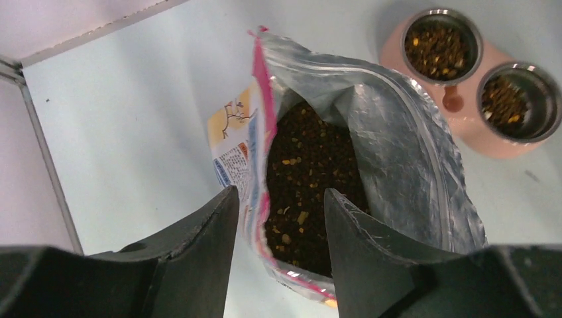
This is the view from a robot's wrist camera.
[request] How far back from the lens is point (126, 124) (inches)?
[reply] It's about 20 inches away.
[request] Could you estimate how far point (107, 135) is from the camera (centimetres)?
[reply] That's 51 centimetres.
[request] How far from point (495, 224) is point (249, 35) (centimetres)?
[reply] That's roughly 54 centimetres.
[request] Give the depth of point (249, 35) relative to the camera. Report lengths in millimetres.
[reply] I'd say 523 millimetres.
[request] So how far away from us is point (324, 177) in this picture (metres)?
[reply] About 0.40 metres from the camera.
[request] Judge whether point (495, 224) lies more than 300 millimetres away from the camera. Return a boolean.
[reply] True
